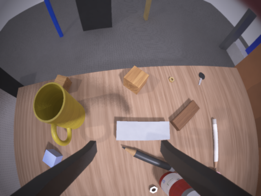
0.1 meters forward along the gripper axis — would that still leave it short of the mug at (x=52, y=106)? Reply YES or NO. NO
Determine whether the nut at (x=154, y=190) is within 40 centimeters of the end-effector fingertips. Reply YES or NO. YES
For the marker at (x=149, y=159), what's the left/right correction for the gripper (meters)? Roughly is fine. Right: 0.04 meters
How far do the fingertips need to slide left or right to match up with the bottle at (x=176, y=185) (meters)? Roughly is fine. Right: 0.08 meters
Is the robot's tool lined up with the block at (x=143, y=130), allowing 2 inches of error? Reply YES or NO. YES
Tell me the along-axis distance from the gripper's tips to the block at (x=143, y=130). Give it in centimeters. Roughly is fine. Approximately 10 centimeters
